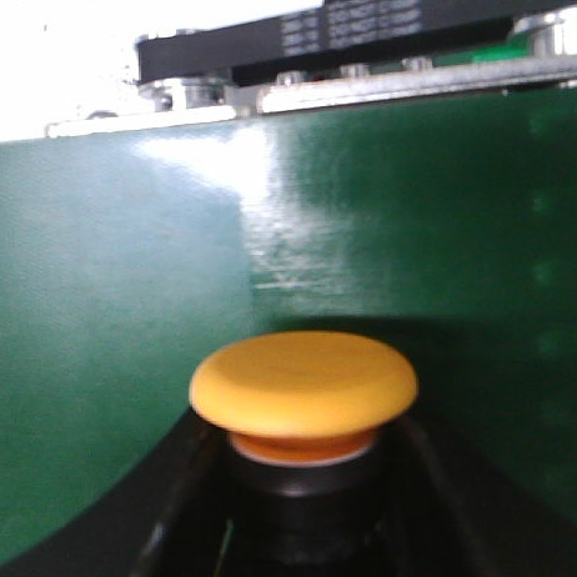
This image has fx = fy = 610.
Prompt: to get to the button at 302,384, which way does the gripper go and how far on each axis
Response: Left by 0.3cm, then up by 2.2cm, then back by 1.9cm

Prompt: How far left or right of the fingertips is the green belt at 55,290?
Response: Left by 5.9cm

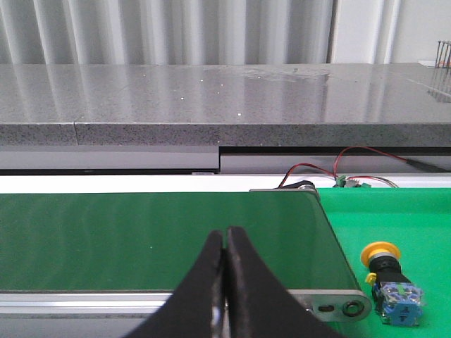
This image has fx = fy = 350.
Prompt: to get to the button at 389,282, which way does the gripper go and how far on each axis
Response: Right by 14.8cm, then down by 14.7cm, then forward by 16.5cm

